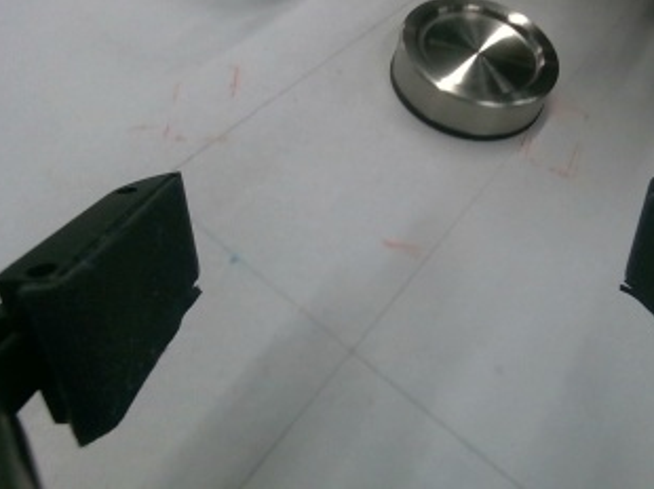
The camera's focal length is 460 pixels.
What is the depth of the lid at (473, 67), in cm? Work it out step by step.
True size ~ 6.7 cm
Edges: (399, 38), (544, 96)
Size in the image = sqrt((544 - 399)**2 + (96 - 38)**2) = 156 px
Depth = focal length * true size / size in the image = 460 * 6.7 / 156 = 19.8 cm
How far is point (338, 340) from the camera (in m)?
0.146
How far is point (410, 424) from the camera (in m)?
0.136
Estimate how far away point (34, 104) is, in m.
0.174
